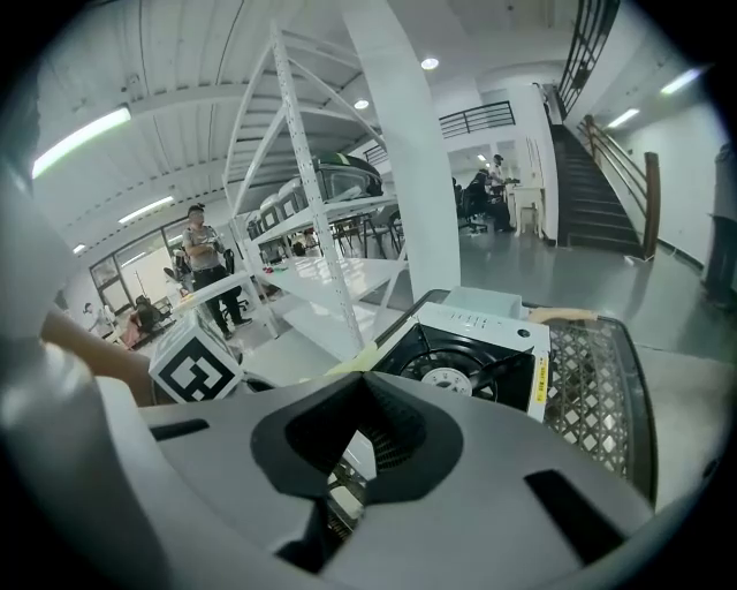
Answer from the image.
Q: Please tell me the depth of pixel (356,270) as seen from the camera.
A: ~118.1 cm
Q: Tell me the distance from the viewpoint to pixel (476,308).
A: ~45.3 cm
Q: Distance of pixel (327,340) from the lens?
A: ~135.2 cm
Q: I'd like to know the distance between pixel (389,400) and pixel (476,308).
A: ~48.6 cm
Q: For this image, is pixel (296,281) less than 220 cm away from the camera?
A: yes
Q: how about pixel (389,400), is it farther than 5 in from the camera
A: no
